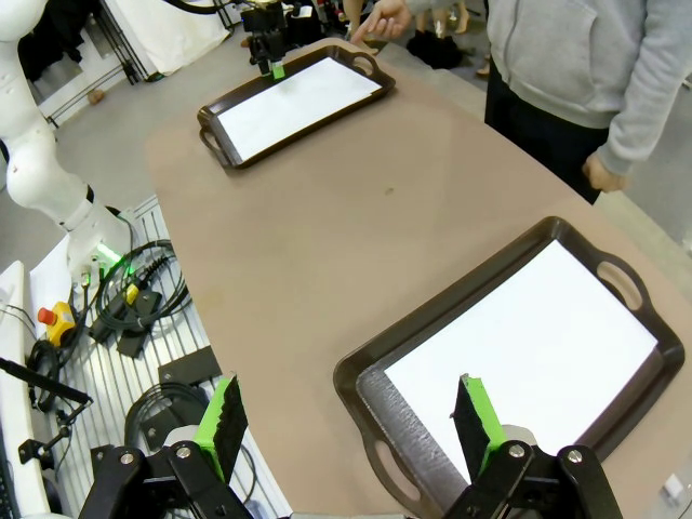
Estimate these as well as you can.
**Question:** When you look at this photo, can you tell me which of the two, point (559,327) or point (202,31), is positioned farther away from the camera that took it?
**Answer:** point (202,31)

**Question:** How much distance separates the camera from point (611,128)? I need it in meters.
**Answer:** 0.547 metres

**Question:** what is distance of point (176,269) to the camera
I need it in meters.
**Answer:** 0.799 metres

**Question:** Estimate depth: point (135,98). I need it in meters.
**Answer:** 2.959 metres

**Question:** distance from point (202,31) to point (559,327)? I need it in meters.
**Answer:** 3.801 metres

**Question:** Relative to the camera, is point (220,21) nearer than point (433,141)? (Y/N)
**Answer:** N

